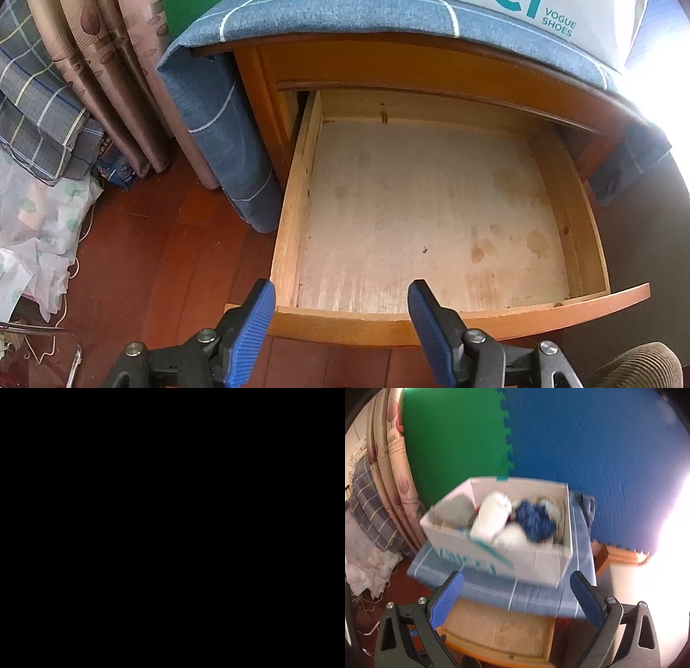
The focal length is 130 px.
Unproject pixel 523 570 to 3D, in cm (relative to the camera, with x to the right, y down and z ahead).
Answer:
(1.0, 5.9, 21.2)

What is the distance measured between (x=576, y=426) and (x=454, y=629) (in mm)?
801

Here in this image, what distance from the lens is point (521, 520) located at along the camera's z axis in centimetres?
23.4

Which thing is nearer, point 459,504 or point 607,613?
point 607,613

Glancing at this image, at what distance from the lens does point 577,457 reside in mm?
382

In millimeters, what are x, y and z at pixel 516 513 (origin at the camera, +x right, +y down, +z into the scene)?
(-2, -37, 243)

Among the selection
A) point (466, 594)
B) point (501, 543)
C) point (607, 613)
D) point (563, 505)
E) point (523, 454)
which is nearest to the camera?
point (607, 613)

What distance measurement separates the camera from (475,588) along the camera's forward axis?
235 mm

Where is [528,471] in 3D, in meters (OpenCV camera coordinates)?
(0.046, -0.245, 0.482)

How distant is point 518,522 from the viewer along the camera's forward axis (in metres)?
0.236

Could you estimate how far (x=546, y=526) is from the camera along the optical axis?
8.71 inches

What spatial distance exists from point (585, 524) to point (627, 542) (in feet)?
1.481

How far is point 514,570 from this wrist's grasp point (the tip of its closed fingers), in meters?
0.095

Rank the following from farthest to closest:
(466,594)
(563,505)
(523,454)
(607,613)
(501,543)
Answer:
(523,454) → (563,505) → (466,594) → (501,543) → (607,613)

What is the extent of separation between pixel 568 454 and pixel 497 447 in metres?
0.271

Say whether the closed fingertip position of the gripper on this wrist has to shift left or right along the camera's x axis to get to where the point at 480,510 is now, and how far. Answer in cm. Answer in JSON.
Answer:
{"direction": "left", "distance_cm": 6.4}

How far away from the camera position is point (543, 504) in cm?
24.9

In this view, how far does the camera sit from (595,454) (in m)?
0.344

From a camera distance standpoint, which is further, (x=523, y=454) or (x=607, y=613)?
(x=523, y=454)

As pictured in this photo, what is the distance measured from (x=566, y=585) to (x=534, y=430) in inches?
18.67

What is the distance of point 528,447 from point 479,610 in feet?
2.000

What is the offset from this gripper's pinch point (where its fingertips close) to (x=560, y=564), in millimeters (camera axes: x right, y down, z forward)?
(62, 8, 53)

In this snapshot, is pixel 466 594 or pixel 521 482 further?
pixel 521 482

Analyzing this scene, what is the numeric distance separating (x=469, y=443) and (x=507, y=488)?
0.314 m

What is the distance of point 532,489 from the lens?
1.123ft

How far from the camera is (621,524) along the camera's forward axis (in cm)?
49.9

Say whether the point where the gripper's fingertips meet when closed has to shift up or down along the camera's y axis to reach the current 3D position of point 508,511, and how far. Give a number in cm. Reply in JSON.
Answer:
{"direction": "up", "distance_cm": 7.3}
